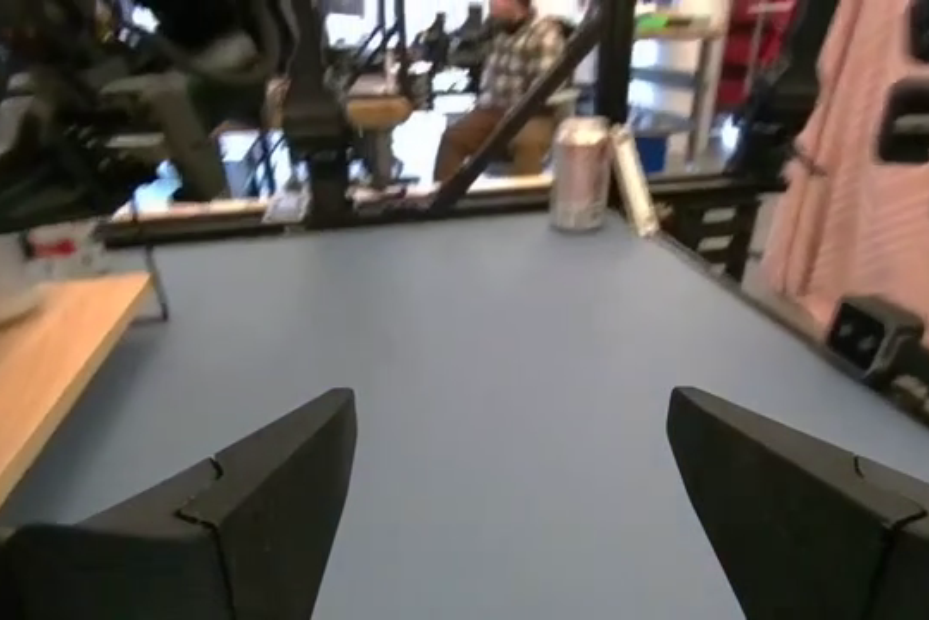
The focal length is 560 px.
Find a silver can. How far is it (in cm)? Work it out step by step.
Pixel: (580, 148)
Endpoints: (576, 229), (584, 117)
Span in pixels = √((584 - 576)² + (229 - 117)²) = 112 px
Real span ≈ 12.8 cm
Depth = focal length · real span / span in pixels = 560 · 12.8 / 112 = 64.0 cm
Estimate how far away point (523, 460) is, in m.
0.331
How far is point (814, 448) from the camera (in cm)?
7.6
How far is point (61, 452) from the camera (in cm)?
34.9
